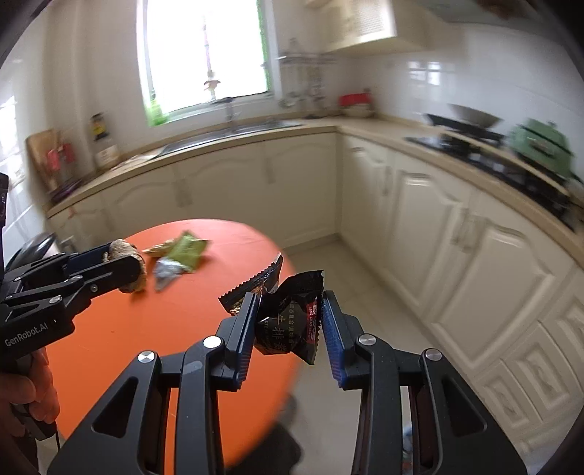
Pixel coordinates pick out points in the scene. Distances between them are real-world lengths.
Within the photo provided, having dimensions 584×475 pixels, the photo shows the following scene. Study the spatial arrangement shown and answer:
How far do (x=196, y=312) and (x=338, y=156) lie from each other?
1.081m

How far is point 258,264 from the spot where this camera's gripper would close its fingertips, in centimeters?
24.6

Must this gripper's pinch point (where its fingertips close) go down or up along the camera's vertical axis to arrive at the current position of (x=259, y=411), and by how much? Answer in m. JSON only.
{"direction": "down", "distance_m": 0.140}

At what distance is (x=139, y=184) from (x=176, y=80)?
85.4 centimetres

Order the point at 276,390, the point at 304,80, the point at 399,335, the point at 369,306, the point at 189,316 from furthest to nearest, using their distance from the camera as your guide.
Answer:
the point at 304,80 → the point at 369,306 → the point at 399,335 → the point at 189,316 → the point at 276,390

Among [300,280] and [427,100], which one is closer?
[300,280]

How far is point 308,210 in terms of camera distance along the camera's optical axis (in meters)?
1.262

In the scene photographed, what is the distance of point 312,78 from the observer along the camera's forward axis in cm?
130.1

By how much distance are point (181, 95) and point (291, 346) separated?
165.1 centimetres

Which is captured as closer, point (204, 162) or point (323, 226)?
point (204, 162)

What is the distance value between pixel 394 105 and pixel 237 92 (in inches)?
42.47

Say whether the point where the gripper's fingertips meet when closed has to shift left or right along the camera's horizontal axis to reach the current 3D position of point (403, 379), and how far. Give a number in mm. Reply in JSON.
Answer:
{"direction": "right", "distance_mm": 42}

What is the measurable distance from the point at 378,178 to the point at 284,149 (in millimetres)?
463

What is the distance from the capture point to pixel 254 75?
128.9 cm

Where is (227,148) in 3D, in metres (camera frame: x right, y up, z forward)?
(-0.270, 0.414, 0.934)

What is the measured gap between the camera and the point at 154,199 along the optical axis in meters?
0.928

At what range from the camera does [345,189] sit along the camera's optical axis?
3.932 ft

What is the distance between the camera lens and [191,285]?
343 millimetres

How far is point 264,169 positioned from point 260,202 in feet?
0.564

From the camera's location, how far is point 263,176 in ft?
3.501

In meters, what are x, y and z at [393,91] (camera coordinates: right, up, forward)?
(0.699, 0.978, 1.118)

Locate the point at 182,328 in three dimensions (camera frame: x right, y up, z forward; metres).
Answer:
(-0.147, -0.123, 0.277)

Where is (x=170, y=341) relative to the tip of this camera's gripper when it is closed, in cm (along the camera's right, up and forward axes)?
(-16.2, -10.3, 12.9)

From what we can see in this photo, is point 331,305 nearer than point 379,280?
Yes

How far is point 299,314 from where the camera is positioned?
115 mm

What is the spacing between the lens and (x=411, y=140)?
72.8 centimetres

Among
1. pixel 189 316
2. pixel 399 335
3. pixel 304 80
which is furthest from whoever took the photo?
pixel 304 80
